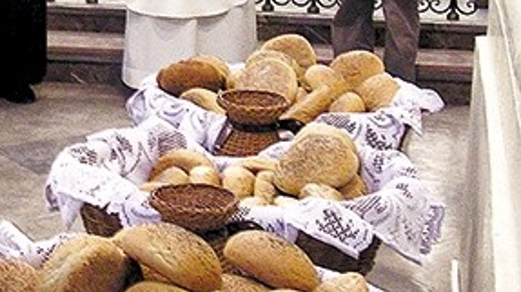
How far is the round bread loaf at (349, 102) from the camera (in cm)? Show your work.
Opposite edges: (327, 110), (366, 109)
Physical size ≈ 9.7 cm
Apparent size = √((366 - 327)² + (110 - 109)²) = 39 px
Focal length ≈ 1310 px
Distance = focal length · physical size / apparent size = 1310 · 9.7 / 39 = 325.8 cm
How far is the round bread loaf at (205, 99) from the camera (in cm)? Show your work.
Opposite edges: (180, 96), (224, 112)
Physical size ≈ 11.8 cm
Apparent size = √((224 - 180)² + (112 - 96)²) = 47 px
Distance = focal length · physical size / apparent size = 1310 · 11.8 / 47 = 328.9 cm
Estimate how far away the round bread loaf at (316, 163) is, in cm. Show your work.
Opposite edges: (276, 165), (360, 164)
Physical size ≈ 17.8 cm
Apparent size = √((360 - 276)² + (165 - 164)²) = 84 px
Distance = focal length · physical size / apparent size = 1310 · 17.8 / 84 = 277.6 cm
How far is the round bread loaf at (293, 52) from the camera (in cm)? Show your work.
Opposite edges: (271, 37), (316, 63)
Physical size ≈ 14.6 cm
Apparent size = √((316 - 271)² + (63 - 37)²) = 52 px
Distance = focal length · physical size / apparent size = 1310 · 14.6 / 52 = 367.8 cm
